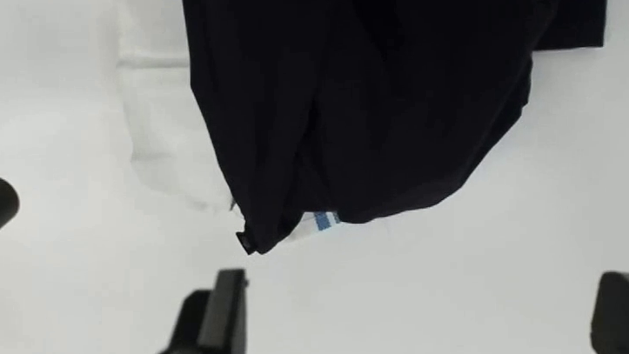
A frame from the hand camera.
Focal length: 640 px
what's the real distance the spot at pixel (544, 188) to the spot at pixel (123, 54)

30.8 centimeters

what's the real distance the spot at pixel (134, 279) to the spot at pixel (53, 62)

17.8 centimeters

what's the real distance the spot at pixel (187, 239) to the spot at pixel (588, 260)

30.3 centimeters

I'd like the distance from the camera to the spot at pixel (123, 54).

44.2 centimeters

Camera distance of the spot at pixel (588, 260)?

47.4 centimeters

Estimate how far from the lens the spot at pixel (544, 188) is.

45.7 centimeters

